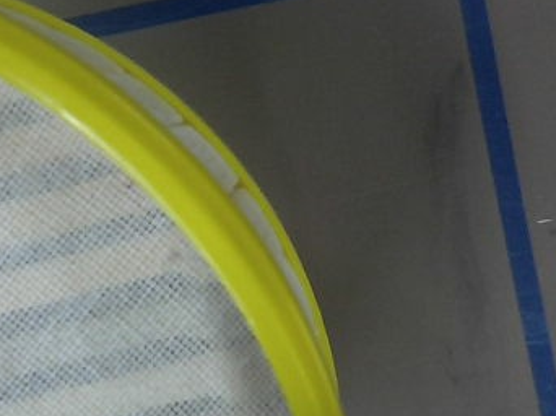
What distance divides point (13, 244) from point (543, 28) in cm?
22.4

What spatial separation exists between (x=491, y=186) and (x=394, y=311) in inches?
2.51

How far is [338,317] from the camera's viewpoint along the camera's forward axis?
304 mm

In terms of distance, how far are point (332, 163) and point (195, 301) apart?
146mm

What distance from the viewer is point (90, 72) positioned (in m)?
0.131

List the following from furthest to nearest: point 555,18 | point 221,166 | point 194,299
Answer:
point 555,18
point 194,299
point 221,166

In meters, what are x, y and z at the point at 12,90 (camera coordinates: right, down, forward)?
(-0.057, -0.025, 0.161)

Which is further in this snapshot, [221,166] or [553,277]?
[553,277]

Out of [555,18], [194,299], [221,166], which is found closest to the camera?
[221,166]

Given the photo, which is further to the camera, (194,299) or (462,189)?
(462,189)

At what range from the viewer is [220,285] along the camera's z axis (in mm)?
164

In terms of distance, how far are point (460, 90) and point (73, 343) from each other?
0.191 metres

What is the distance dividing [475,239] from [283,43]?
110 millimetres

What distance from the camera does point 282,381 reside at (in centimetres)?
13.2

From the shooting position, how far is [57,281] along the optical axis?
17.3 centimetres

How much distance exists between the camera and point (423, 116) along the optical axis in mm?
301

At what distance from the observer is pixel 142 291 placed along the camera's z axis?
17.0 centimetres

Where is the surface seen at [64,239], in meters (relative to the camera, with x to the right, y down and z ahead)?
(-0.048, 0.007, 0.170)

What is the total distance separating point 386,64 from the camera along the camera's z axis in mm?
300

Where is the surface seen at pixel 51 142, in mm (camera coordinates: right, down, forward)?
(-49, -14, 164)

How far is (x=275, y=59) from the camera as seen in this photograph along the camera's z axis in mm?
301

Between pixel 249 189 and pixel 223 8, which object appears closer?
pixel 249 189

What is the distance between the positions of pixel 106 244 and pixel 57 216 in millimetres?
13
